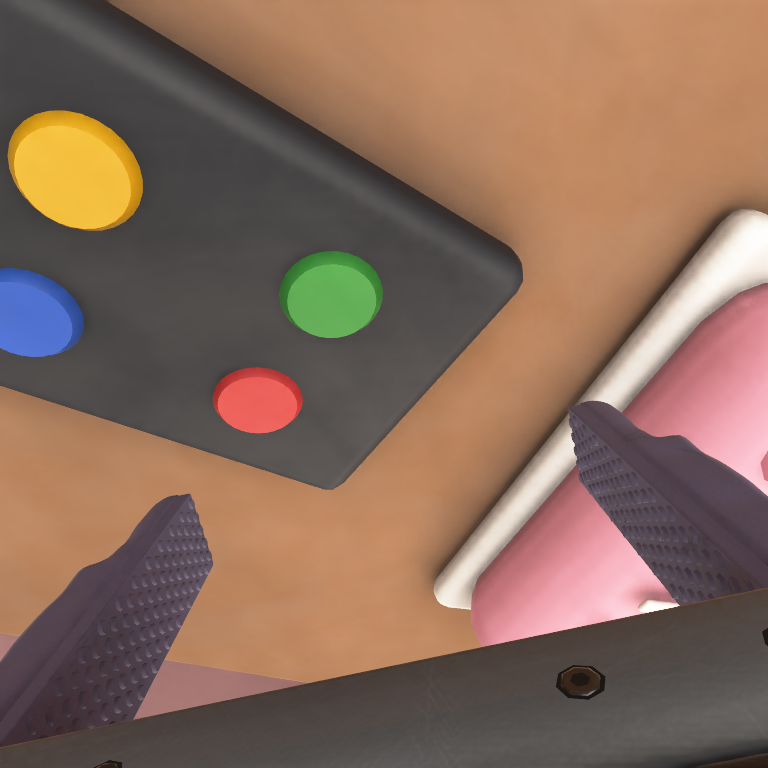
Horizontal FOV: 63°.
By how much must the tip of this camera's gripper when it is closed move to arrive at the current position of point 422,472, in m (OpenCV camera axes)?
(0.021, 0.018, 0.160)

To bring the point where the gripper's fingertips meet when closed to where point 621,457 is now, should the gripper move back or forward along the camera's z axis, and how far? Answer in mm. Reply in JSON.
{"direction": "back", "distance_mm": 46}

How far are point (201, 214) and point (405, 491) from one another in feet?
0.660

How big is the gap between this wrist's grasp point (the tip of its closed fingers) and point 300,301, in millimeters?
80

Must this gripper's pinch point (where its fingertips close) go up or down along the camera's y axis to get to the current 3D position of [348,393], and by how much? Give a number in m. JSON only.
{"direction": "up", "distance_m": 0.026}

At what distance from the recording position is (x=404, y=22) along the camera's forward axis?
0.195m

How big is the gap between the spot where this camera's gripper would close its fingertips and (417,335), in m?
0.082

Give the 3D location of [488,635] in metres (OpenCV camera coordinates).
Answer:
(0.059, 0.142, 0.354)

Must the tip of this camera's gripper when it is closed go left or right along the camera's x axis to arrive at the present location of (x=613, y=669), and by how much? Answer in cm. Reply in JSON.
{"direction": "right", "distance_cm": 2.3}

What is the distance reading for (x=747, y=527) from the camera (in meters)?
0.099

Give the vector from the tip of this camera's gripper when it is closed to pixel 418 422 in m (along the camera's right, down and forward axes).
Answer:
(0.017, -0.011, 0.133)

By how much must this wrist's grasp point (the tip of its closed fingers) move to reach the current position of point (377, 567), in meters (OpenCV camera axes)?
(-0.005, 0.087, 0.219)

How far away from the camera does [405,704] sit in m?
0.065

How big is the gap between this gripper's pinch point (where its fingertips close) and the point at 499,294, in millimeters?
95

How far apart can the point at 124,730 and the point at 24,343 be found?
0.191 meters

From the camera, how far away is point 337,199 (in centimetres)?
20.6

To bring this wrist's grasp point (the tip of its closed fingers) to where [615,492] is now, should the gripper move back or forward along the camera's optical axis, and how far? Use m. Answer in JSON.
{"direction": "back", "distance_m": 0.035}

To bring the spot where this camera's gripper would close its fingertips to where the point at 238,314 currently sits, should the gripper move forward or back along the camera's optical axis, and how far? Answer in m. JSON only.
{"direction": "forward", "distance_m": 0.049}

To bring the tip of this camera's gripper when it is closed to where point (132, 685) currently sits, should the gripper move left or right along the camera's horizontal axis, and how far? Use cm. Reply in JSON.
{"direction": "left", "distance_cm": 5.3}

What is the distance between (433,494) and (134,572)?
232 millimetres
